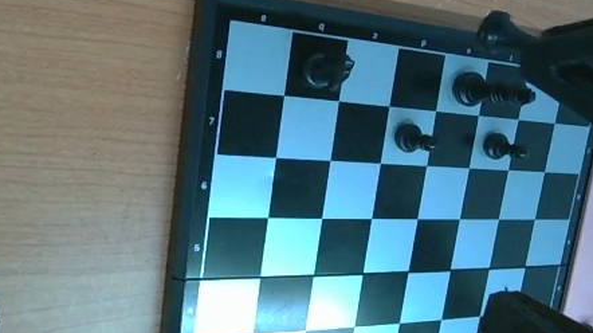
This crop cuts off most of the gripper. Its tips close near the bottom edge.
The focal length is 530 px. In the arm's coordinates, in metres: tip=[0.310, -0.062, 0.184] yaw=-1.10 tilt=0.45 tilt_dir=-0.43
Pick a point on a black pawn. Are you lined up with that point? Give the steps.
Black pawn: pixel (409, 138)
Where the gripper would land: (114, 154)
Gap right in the picture ~ 0.154 m
Gap up in the picture ~ 0.001 m
Picture right, in the arm's axes = (cos(yaw), sin(yaw)) = (cos(-1.10), sin(-1.10)) = (0.454, -0.891)
Picture up, in the arm's axes = (-sin(yaw), cos(yaw)) = (0.891, 0.454)
Move = gap right * picture right + gap up * picture up = 0.154 * (0.454, -0.891) + 0.001 * (0.891, 0.454) = (0.071, -0.137) m
New position = tip + move = (0.310, -0.062) + (0.071, -0.137) = (0.381, -0.199) m
Length of the move = sqrt(0.071**2 + (-0.137)**2) = 0.154 m
Lined up (within 0.02 m)? 0.154 >= 0.02, so no
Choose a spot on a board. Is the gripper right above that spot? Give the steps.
Board: pixel (338, 261)
Where the gripper would land: (114, 154)
Gap right in the picture ~ 0.117 m
Gap up in the picture ~ -0.066 m
Picture right, in the arm's axes = (cos(yaw), sin(yaw)) = (cos(-1.10), sin(-1.10)) = (0.454, -0.891)
Picture up, in the arm's axes = (-sin(yaw), cos(yaw)) = (0.891, 0.454)
Move = gap right * picture right + gap up * picture up = 0.117 * (0.454, -0.891) + (-0.066) * (0.891, 0.454) = (-0.006, -0.134) m
New position = tip + move = (0.310, -0.062) + (-0.006, -0.134) = (0.304, -0.196) m
Length of the move = sqrt((-0.006)**2 + (-0.134)**2) = 0.134 m
Lined up (within 0.02 m)? 0.134 >= 0.02, so no
